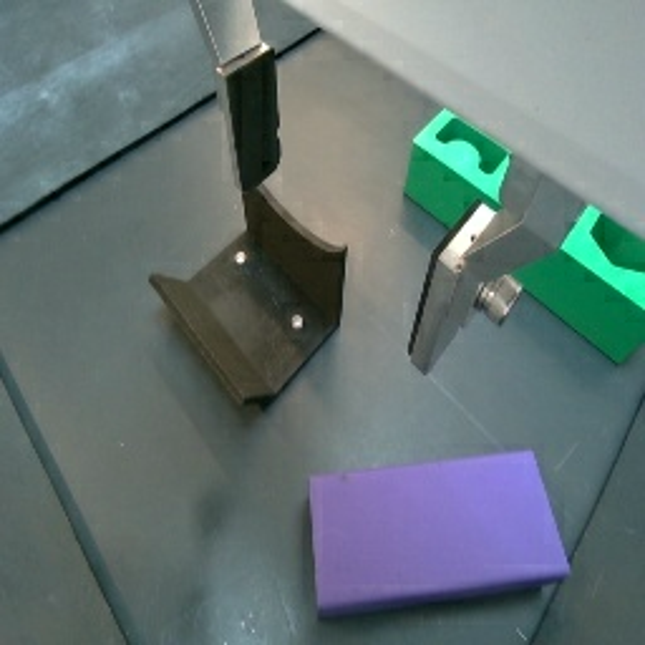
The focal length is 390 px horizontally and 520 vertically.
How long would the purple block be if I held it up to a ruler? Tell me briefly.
Probably 14.9cm.

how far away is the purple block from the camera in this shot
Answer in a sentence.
The camera is 23.5cm from the purple block.

